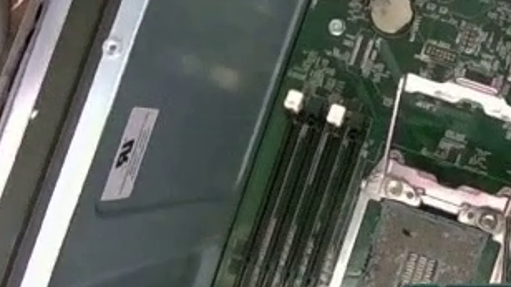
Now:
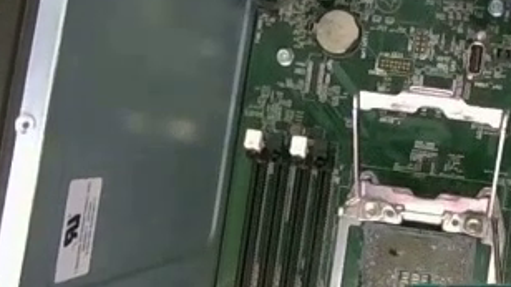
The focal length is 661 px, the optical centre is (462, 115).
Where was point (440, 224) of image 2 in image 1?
[456, 214]
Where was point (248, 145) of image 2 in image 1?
[288, 104]
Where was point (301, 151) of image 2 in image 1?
[337, 120]
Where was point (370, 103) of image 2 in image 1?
[415, 86]
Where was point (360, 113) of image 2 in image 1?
[403, 94]
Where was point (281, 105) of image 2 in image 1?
[324, 72]
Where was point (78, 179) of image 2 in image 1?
[140, 107]
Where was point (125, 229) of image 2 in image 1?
[167, 163]
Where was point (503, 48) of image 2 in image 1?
out of view
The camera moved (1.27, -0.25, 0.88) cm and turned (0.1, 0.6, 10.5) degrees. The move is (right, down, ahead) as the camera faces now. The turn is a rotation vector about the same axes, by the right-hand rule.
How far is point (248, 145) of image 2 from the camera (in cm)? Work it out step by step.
Same point in image 1: (288, 104)
Lens distortion: small
Without the rotation = (288, 104) rotated by (-0.1, -0.6, -10.5) degrees = (282, 138)
Shift in x = 282 - 248 = 34 px
Pixels from centre = 282 - 462 = -180 px
Depth = (focal length · move right - pixels from centre · move ahead) / shift = (661 · 1.27 - (-180) · 0.88) / 34 = (839.47 - (-158.4)) / 34 = 997.87 / 34 = 29.3 cm
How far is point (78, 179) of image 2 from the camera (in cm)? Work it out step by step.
Same point in image 1: (140, 107)
Lens distortion: small
Without the rotation = (140, 107) rotated by (-0.1, -0.6, -10.5) degrees = (135, 168)
Shift in x = 135 - 78 = 57 px
Pixels from centre = 135 - 462 = -327 px
Depth = (focal length · move right - pixels from centre · move ahead) / shift = (661 · 1.27 - (-327) · 0.88) / 57 = (839.47 - (-287.76)) / 57 = 1127.23 / 57 = 19.8 cm
